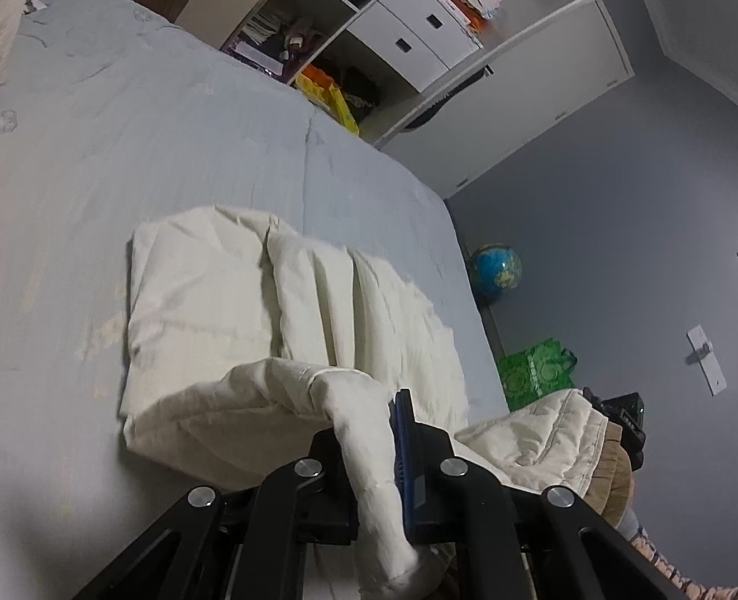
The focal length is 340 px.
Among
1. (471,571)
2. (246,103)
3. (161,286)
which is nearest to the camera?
(471,571)

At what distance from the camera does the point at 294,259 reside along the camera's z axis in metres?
0.360

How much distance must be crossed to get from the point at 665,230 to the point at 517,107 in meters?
1.323

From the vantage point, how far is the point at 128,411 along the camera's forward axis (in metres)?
0.206

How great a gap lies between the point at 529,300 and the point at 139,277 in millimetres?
2069

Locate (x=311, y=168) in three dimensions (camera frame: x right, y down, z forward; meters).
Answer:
(-0.128, -0.292, 0.710)

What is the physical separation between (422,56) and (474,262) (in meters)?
1.169

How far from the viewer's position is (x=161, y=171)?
1.308ft

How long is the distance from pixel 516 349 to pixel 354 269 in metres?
1.802

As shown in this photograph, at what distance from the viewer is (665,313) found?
1.310 metres

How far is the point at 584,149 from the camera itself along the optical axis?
1912 millimetres

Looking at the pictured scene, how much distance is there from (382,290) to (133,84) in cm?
58.7

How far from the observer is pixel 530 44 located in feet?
5.225

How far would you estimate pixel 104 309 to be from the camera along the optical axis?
0.264 metres

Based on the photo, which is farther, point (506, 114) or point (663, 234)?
point (506, 114)

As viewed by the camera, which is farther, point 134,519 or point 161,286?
point 161,286

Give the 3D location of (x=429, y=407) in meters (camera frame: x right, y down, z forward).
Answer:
(0.070, 0.123, 0.374)

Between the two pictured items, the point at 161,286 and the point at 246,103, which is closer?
the point at 161,286

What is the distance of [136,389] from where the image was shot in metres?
0.217

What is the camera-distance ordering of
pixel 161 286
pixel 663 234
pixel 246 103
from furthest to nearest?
pixel 663 234 → pixel 246 103 → pixel 161 286

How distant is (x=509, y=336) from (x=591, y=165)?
1.335 metres

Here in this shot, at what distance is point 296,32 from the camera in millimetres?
1317

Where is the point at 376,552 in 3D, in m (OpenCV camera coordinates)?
(0.001, 0.058, 0.063)
